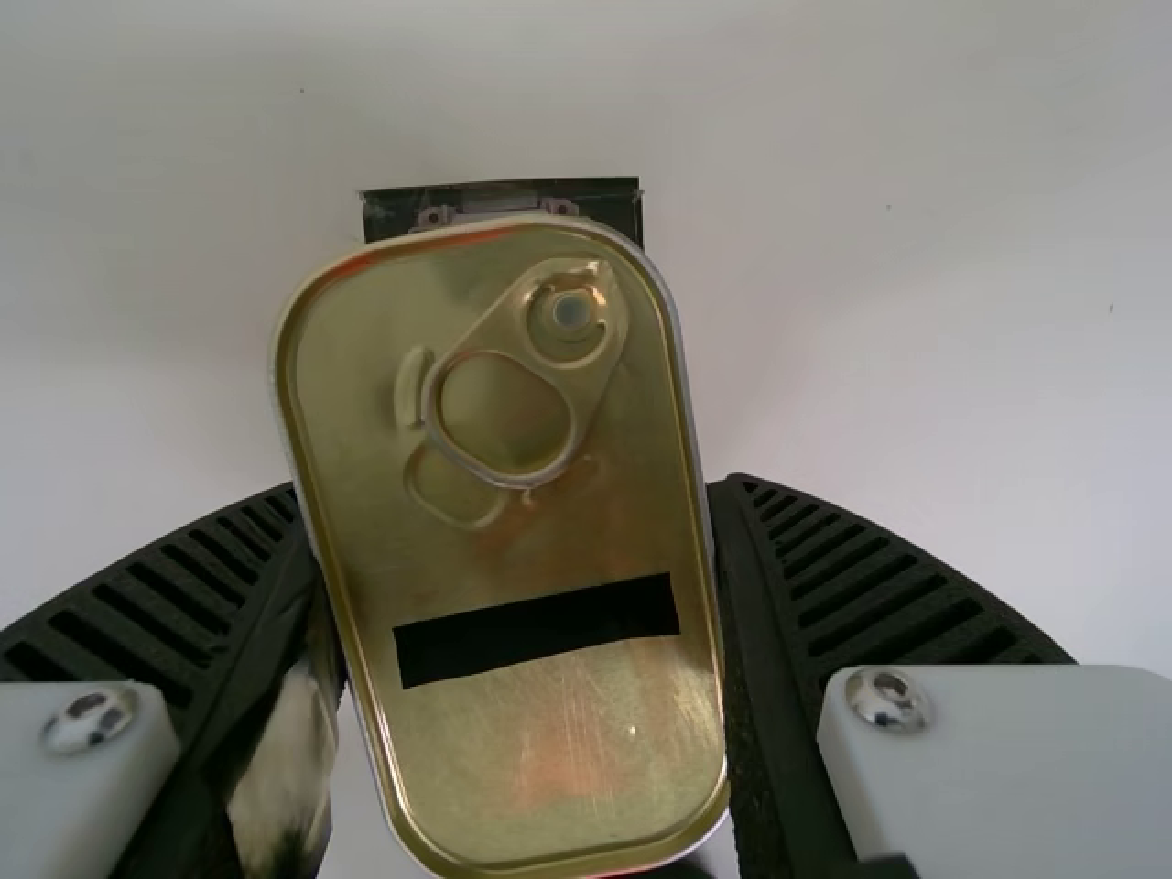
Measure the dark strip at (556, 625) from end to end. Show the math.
True size: about 4.0 cm
Opposite edges: (399, 657), (672, 603)
Size in pixels = sqrt((672 - 399)^2 + (657 - 603)^2) = 278 px
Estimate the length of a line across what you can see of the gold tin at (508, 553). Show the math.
True size: about 5.4 cm
Opposite edges: (326, 583), (706, 522)
Size in pixels = sqrt((706 - 326)^2 + (583 - 522)^2) = 385 px
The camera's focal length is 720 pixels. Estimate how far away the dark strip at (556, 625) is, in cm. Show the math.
Depth = focal length * true size / size in pixels = 720 * 4.0 / 278 = 10.4 cm
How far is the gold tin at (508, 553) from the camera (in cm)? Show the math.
Depth = focal length * true size / size in pixels = 720 * 5.4 / 385 = 10.1 cm
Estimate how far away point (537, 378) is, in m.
0.099
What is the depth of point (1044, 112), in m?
0.193
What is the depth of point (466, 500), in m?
0.100
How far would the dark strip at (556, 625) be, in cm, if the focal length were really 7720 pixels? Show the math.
Depth = focal length * true size / size in pixels = 7720 * 4.0 / 278 = 111.1 cm
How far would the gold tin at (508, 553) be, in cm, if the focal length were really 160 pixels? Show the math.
Depth = focal length * true size / size in pixels = 160 * 5.4 / 385 = 2.2 cm
